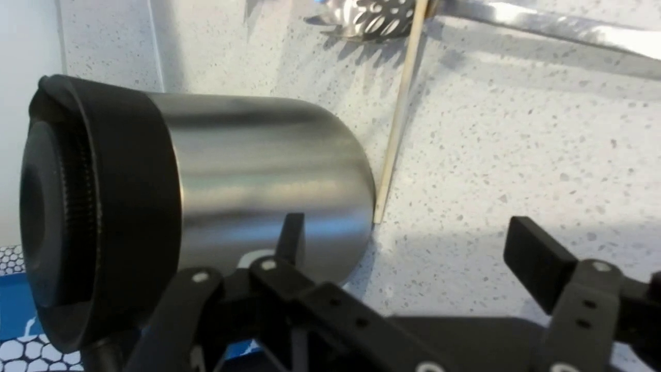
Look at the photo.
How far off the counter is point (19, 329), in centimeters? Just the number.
17.2

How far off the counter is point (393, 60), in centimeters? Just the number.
0.0

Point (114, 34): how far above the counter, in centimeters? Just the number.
4.3

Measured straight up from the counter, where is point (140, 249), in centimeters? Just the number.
15.6

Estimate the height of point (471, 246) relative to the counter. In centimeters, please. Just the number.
0.0

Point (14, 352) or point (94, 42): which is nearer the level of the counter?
point (94, 42)

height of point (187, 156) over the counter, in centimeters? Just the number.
13.3

